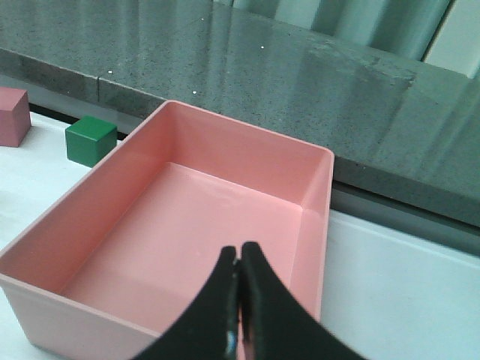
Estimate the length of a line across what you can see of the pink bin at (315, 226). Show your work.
Physical size: about 26.9 cm
Edges: (25, 230), (326, 230)
Apparent size = 326 - 25 = 301 px
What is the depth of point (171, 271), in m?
0.405
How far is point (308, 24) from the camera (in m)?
1.073
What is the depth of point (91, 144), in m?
0.495
